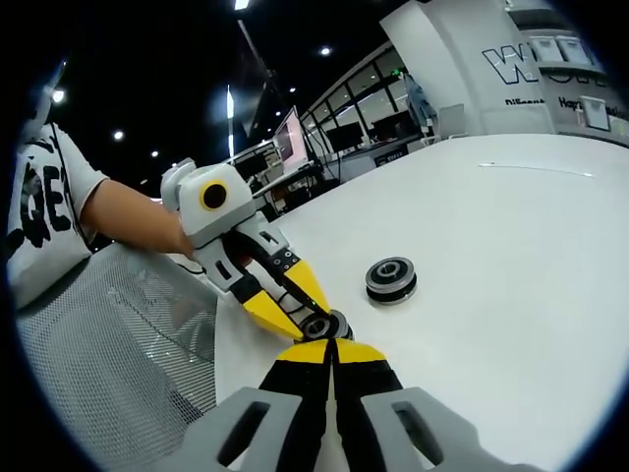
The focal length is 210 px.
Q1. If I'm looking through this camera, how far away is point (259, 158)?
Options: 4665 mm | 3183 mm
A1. 3183 mm

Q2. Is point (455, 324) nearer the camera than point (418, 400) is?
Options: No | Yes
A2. No

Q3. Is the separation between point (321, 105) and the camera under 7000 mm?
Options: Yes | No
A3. Yes

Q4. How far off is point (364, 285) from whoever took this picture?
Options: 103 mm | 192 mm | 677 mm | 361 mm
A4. 192 mm

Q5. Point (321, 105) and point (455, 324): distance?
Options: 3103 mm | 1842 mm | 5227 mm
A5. 5227 mm

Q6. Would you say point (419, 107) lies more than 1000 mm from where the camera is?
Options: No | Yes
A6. Yes

